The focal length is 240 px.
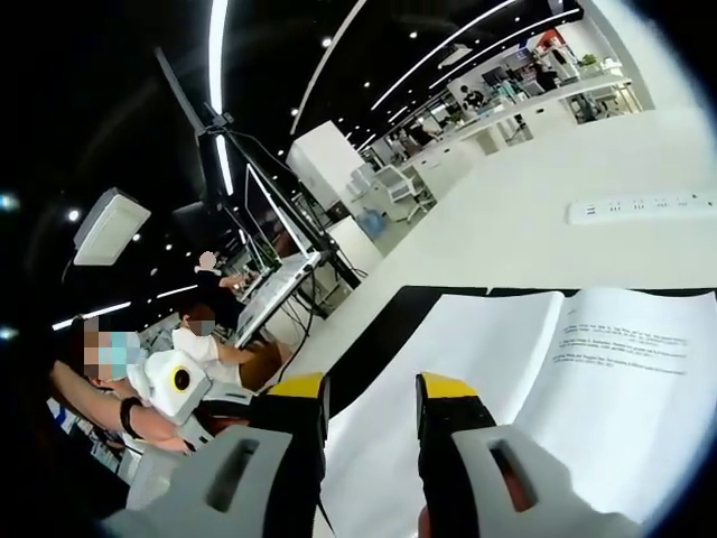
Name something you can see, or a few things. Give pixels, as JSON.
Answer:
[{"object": "pages", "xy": [583, 359]}]

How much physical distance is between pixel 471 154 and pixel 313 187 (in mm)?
3258

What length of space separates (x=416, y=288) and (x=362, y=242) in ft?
5.349

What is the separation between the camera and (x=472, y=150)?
2.159m

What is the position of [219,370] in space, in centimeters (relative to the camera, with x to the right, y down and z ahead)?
(-90.8, 58.8, 114.8)

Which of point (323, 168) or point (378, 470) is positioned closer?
point (378, 470)

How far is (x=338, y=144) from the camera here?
424.9 cm

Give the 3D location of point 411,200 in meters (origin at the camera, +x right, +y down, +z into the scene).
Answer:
(0.626, -1.057, 3.244)

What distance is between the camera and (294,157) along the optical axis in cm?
421.4

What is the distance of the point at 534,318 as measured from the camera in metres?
0.176

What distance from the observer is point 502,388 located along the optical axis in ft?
0.495

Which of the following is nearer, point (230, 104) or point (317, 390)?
point (317, 390)

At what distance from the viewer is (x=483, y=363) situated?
186 millimetres

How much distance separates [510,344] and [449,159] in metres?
2.533

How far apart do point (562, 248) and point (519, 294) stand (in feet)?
0.294

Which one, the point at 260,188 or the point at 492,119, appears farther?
the point at 492,119

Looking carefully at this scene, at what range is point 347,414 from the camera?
24.7 cm

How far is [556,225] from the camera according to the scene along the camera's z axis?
0.252 metres
